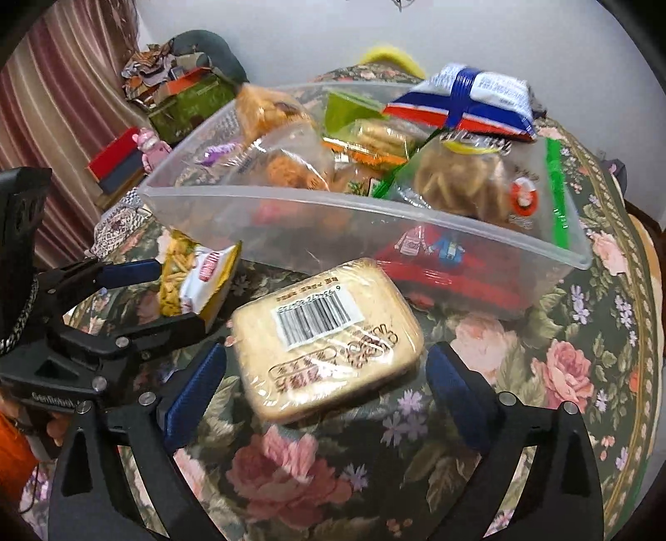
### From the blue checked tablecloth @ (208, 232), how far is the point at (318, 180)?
Not found.

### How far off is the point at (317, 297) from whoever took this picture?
9.6 cm.

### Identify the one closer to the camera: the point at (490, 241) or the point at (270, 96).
The point at (490, 241).

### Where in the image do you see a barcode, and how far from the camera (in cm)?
(318, 319), 9.1 cm

